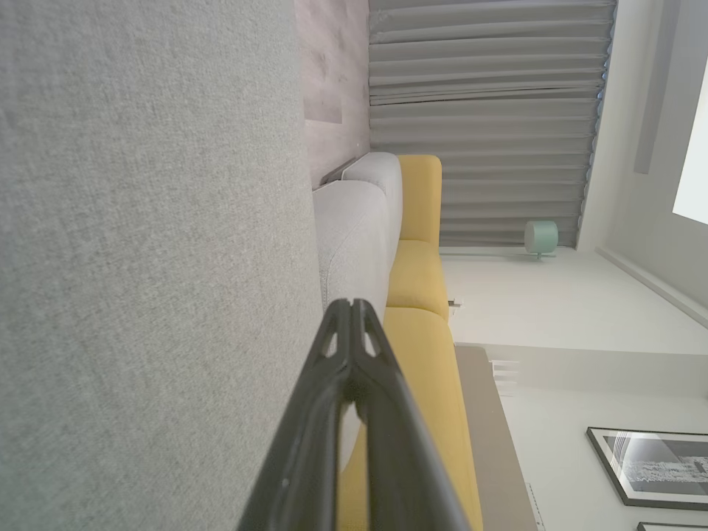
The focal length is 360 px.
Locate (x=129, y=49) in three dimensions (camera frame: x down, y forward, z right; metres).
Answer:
(-0.081, 0.133, -0.084)

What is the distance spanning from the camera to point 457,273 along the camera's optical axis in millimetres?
3070

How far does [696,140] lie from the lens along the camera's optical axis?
2.430 m

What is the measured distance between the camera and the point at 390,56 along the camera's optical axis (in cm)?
328.2

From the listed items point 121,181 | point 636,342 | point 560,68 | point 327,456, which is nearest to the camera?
point 327,456

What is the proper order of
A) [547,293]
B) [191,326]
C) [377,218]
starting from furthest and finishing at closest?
[547,293], [377,218], [191,326]

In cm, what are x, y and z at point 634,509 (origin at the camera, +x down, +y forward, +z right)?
(95.2, 133.1, 109.7)

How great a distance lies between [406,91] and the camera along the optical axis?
3.353 meters

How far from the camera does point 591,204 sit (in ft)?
11.205

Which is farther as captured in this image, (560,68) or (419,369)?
(560,68)

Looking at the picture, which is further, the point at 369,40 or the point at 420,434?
the point at 369,40

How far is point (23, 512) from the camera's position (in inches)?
3.77

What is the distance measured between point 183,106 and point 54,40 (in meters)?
0.059

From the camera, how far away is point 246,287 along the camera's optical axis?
0.217m

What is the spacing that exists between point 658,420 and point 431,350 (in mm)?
1349

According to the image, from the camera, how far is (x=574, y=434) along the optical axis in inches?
67.27

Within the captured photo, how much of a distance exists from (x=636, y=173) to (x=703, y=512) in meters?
2.756

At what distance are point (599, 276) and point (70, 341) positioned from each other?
11.461 ft

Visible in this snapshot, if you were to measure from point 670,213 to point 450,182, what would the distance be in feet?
5.656

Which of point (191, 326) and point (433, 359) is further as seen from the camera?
point (433, 359)

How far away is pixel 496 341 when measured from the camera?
2.047 meters

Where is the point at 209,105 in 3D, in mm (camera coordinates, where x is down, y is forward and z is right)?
(-81, 182, -73)

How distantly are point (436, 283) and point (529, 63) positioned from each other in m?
2.384
